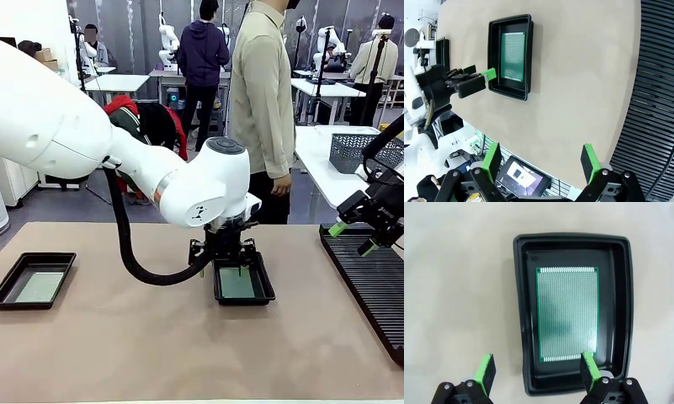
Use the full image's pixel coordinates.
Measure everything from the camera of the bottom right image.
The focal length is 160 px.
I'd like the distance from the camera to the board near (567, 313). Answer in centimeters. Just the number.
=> 20.0
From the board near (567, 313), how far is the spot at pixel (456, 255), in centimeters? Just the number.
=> 16.3
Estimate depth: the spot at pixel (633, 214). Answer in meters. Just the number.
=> 0.188
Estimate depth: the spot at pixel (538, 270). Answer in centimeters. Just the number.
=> 19.1
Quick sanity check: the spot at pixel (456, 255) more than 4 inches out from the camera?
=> yes
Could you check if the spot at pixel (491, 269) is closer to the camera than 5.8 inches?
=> no
